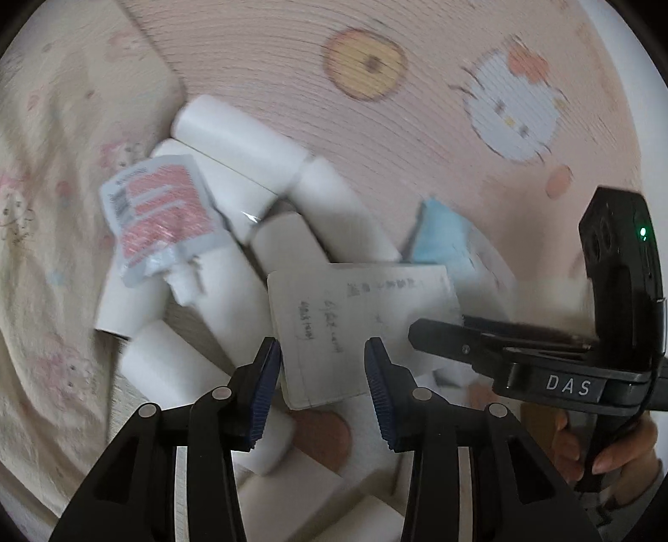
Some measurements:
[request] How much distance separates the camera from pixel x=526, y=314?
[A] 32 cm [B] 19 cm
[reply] A
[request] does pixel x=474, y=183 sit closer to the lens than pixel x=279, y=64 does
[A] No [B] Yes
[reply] A
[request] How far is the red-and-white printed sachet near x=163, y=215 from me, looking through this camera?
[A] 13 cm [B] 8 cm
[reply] A
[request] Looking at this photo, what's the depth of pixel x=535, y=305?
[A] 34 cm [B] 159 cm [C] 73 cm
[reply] A
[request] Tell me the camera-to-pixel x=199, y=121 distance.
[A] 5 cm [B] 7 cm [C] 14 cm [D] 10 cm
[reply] C
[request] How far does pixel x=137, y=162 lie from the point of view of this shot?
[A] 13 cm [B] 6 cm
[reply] A
